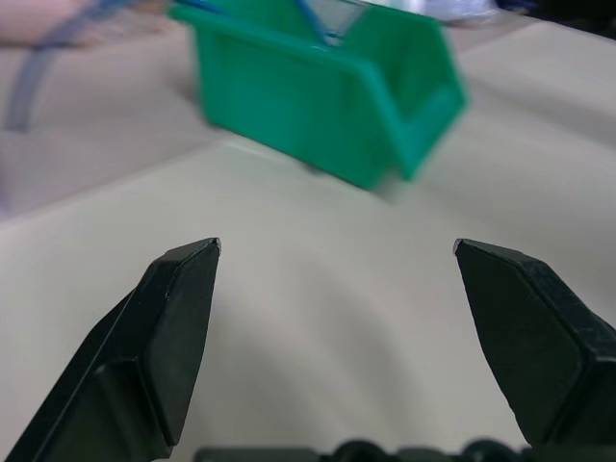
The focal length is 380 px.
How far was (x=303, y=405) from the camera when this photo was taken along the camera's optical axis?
0.14 metres

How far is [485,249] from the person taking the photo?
0.09 meters

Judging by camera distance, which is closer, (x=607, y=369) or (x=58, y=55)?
(x=607, y=369)

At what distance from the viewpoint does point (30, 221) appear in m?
0.19

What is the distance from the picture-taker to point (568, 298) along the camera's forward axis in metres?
0.07

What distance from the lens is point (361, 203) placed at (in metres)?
0.23

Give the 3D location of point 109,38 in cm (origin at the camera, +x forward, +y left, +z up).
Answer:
(32.1, 17.0, 16.7)

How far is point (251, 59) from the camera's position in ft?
0.70

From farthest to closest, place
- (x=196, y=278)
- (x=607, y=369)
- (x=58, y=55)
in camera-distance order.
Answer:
(x=58, y=55)
(x=196, y=278)
(x=607, y=369)

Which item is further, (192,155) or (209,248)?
(192,155)

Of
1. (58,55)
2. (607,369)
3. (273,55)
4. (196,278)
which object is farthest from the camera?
(58,55)

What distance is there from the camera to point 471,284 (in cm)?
9.6

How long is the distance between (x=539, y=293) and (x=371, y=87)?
0.462ft

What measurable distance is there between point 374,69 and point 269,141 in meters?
0.09

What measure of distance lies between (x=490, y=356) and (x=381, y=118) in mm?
137

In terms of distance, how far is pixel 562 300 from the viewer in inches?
2.66

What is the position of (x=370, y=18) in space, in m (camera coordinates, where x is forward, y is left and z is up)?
(0.266, -0.044, 0.151)

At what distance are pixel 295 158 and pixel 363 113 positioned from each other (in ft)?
0.22

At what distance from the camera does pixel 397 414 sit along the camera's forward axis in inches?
5.47

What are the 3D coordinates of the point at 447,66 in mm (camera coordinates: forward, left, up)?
(256, -95, 113)

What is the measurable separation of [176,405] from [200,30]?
0.711 feet

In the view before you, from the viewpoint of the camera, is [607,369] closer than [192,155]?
Yes

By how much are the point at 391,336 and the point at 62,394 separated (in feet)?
0.43
